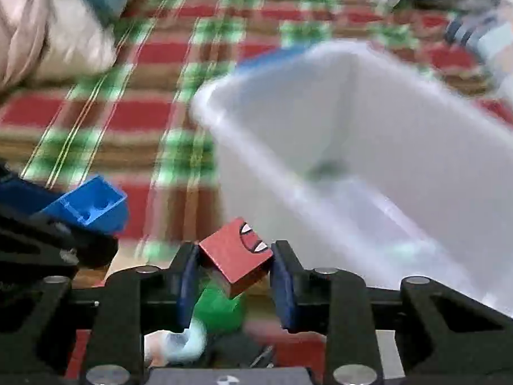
To drag a selection box from the center of the light blue toy to the center of the blue brick located at column 86, row 206 in top-origin pixel coordinates, would the y displacement be positive or negative?

negative

Lowering the maximum range of a depth filter until one of the light blue toy or the blue brick located at column 86, row 206 is dropped, which goes first?

the light blue toy

If this shot were displayed mirrored, like a selfie preview, is the blue brick located at column 86, row 206 on the left or right of the light blue toy?

right

Would an on-camera flash light the light blue toy less strongly than the small red cube located at column 236, row 254?

yes

Should I tell a person facing the camera to turn to their left from the small red cube located at column 236, row 254 to find the blue brick located at column 86, row 206?

no

A curtain is raised over the photo from its bottom edge. Which of the light blue toy or the small red cube located at column 236, row 254 gets covered first?

the light blue toy

